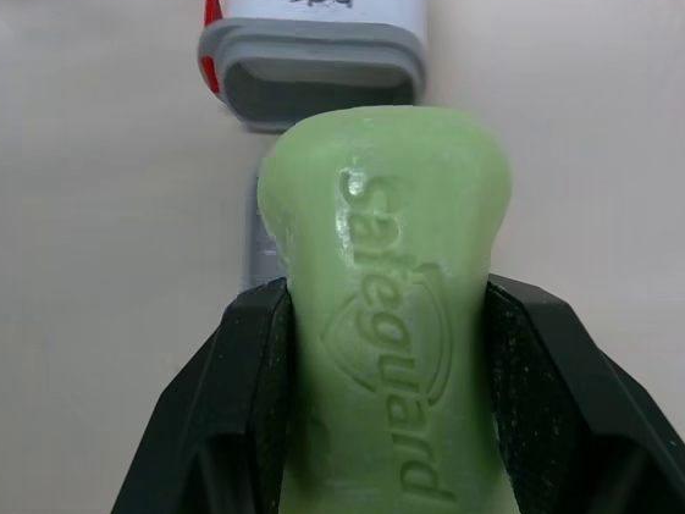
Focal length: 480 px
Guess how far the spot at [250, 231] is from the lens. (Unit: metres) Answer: 0.150 m from the camera.
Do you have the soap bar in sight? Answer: yes
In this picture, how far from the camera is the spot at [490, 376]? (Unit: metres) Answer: The camera is 0.084 m from the spot at [490, 376].
